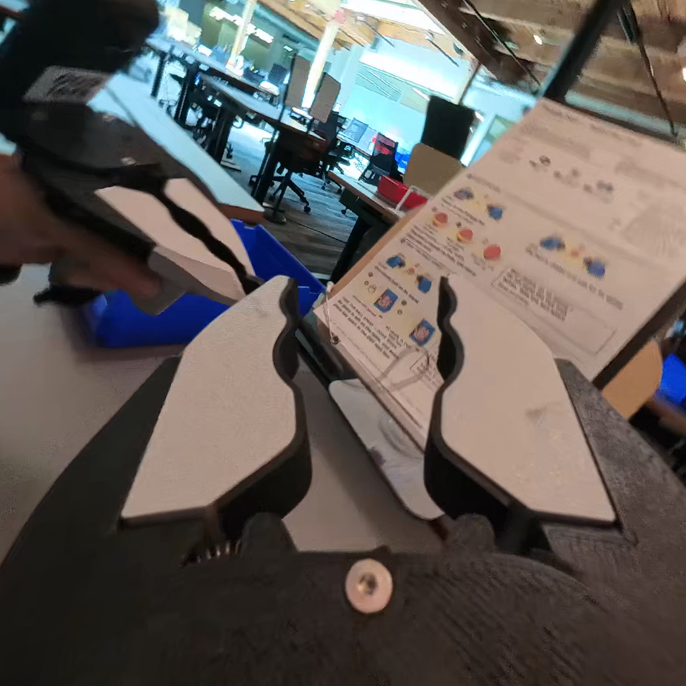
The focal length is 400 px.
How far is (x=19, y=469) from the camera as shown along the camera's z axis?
339 mm

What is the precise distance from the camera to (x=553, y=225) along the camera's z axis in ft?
1.43

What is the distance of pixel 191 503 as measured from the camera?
6.7 centimetres

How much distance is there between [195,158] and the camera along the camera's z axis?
1.11 m

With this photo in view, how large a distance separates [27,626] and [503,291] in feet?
1.46

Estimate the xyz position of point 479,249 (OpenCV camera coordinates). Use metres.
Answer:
(0.166, -0.114, 0.461)

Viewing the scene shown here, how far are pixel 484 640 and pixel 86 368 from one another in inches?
18.90

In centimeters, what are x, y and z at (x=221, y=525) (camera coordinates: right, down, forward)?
(-1.8, 2.8, 6.8)

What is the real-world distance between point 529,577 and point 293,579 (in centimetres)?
3.0

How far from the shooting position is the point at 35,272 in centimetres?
52.2

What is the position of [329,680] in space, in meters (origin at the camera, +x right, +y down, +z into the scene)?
(-0.001, 0.035, 0.047)

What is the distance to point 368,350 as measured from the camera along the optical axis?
472 millimetres

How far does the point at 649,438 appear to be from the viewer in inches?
54.28

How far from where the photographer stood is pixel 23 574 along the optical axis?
0.06 metres

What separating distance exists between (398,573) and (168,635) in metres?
0.03

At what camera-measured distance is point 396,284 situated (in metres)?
0.49

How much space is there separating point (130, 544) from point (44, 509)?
0.02 meters
